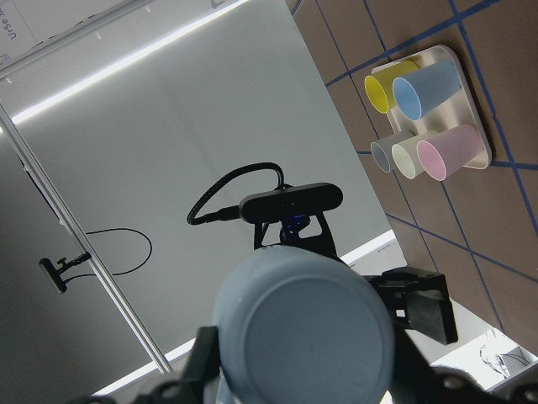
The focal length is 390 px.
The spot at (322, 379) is 15.3 inches above the tabletop.
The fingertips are 15.4 inches off the tabletop.
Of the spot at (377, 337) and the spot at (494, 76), the spot at (494, 76) is lower.
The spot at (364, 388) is 14.9 inches above the tabletop.
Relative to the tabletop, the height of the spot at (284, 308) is 15.3 inches.
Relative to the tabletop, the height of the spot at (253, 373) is 16.0 inches.
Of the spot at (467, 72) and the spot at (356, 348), the spot at (356, 348) is higher.
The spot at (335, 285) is 14.6 inches above the tabletop.
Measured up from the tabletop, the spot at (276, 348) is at 15.6 inches.
